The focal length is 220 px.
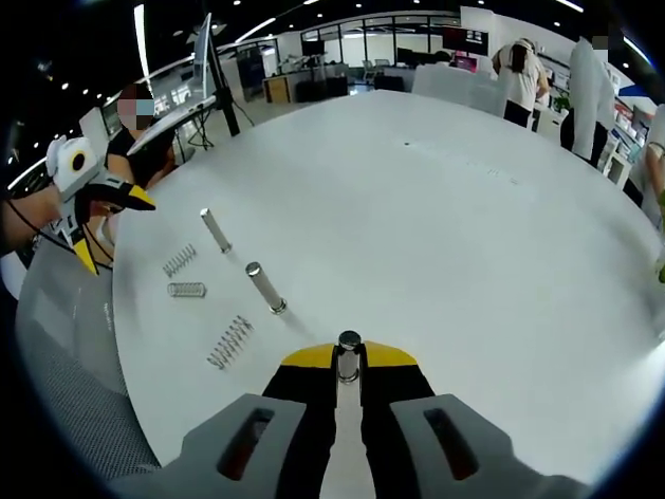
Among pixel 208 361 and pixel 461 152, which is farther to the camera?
pixel 461 152

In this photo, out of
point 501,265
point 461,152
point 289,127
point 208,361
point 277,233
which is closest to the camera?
point 208,361

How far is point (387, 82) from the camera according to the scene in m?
3.492

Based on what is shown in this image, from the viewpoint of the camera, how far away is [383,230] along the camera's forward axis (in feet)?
0.780

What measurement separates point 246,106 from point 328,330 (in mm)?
5619

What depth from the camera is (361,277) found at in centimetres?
20.1

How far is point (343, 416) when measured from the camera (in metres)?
0.124

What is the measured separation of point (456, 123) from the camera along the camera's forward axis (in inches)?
19.47

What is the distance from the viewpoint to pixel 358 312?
0.179m

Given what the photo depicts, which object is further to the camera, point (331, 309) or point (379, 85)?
point (379, 85)

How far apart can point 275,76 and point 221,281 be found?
17.664ft

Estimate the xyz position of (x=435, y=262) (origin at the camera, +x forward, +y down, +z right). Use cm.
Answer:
(20.1, 1.3, 9.9)

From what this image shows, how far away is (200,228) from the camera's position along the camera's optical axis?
0.937ft

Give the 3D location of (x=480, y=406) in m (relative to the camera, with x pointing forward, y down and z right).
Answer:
(0.107, 0.117, 0.107)

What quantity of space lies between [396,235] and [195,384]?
248 millimetres

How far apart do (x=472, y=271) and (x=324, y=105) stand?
0.780 meters

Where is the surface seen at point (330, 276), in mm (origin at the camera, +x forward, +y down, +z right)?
(207, 25, -2)

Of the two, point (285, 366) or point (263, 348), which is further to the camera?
point (263, 348)

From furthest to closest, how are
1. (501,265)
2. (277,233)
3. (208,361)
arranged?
(277,233)
(501,265)
(208,361)

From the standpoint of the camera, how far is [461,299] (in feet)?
0.560

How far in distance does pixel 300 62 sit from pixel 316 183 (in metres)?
5.318

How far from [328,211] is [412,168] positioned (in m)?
0.164

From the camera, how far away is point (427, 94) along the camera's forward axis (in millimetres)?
789
